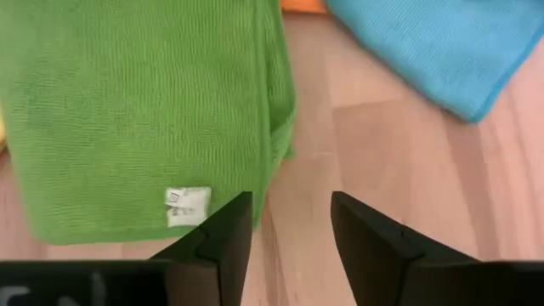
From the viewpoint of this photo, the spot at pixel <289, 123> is 161 millimeters away.
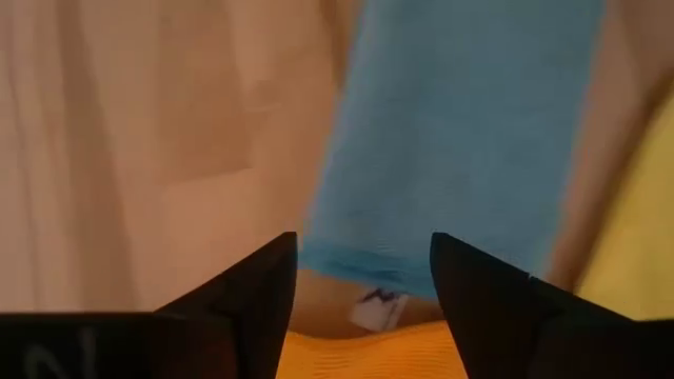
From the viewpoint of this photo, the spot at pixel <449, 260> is 92 millimeters away.
